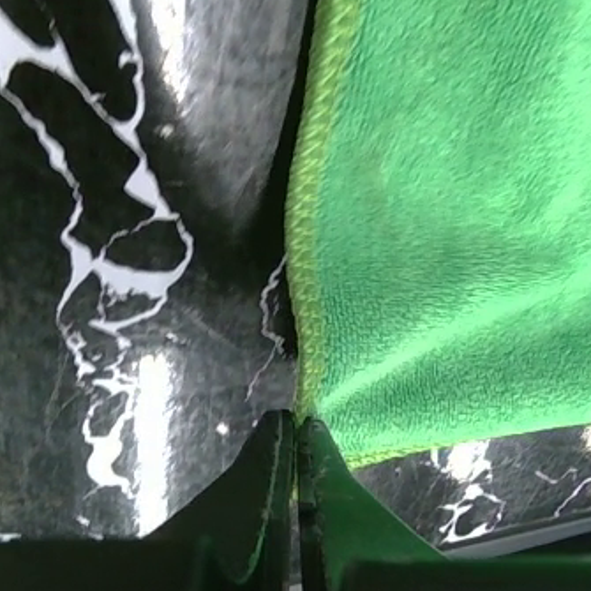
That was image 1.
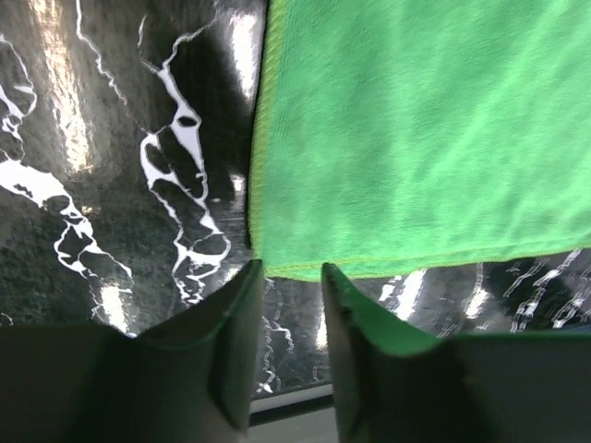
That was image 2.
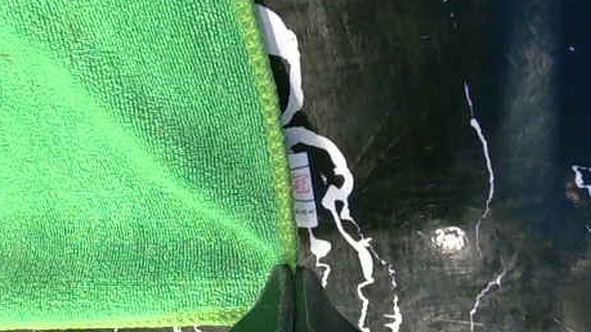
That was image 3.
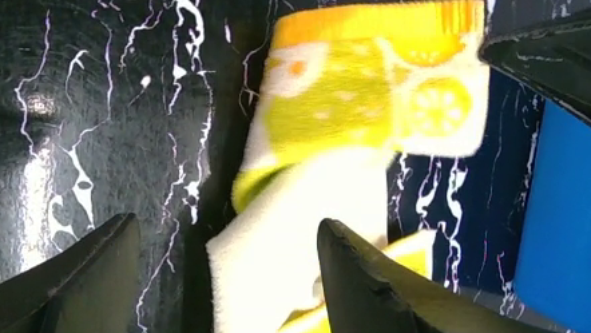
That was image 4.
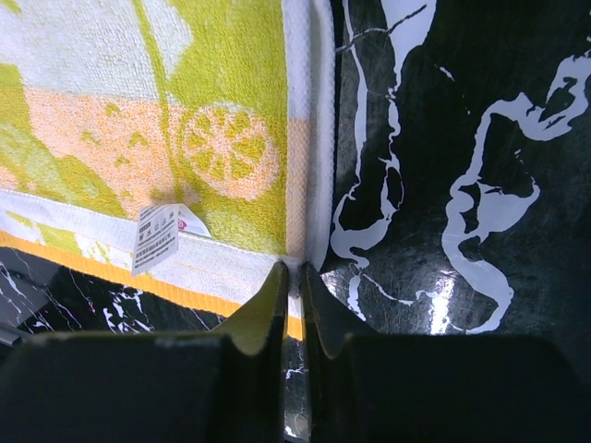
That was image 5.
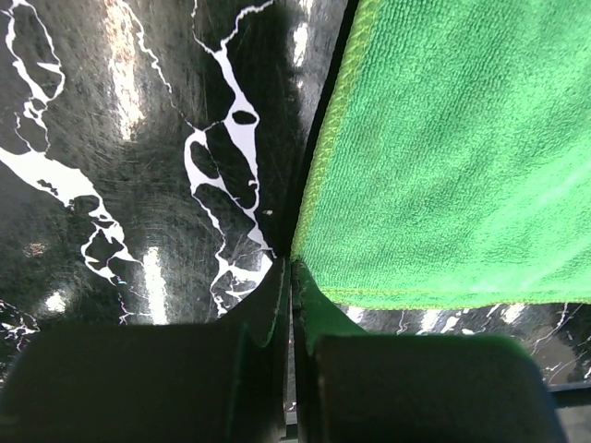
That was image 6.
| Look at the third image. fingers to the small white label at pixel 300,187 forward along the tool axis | 2.9 centimetres |
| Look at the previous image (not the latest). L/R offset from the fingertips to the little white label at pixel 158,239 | 5.3 centimetres left |
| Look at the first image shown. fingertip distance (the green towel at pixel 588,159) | 9.2 centimetres |
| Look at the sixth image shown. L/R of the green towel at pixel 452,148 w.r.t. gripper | right |
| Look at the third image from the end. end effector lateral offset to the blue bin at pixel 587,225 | 31.3 centimetres right |
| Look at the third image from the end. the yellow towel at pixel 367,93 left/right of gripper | right |
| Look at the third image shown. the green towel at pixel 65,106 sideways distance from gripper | 7.2 centimetres left |
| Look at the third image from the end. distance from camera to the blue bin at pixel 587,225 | 45.6 centimetres |
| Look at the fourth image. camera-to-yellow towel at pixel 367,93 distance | 29.5 centimetres |
